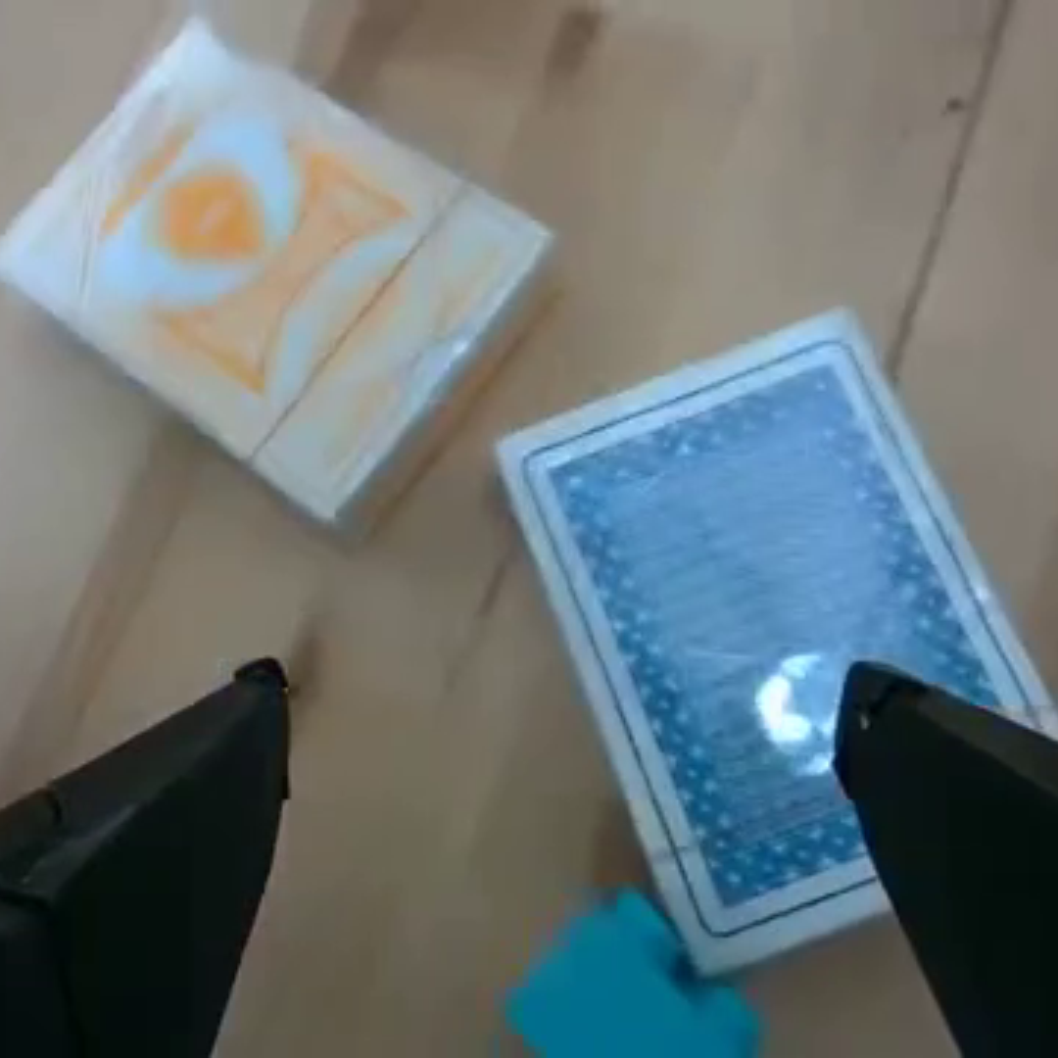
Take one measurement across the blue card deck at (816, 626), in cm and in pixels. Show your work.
Real span ≈ 6.5 cm
Opposite edges: (593, 716), (978, 562)
Span in the image = √((978 − 593)² + (716 − 562)²) = 415 px
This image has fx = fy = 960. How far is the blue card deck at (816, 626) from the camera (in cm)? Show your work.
Depth = focal length × real span ÷ span in the image = 960 × 6.5 ÷ 415 = 15.0 cm
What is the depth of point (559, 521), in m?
0.156
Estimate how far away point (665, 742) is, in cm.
14.7
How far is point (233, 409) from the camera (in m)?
0.168
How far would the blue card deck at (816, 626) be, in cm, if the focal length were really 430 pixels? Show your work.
Depth = focal length × real span ÷ span in the image = 430 × 6.5 ÷ 415 = 6.7 cm
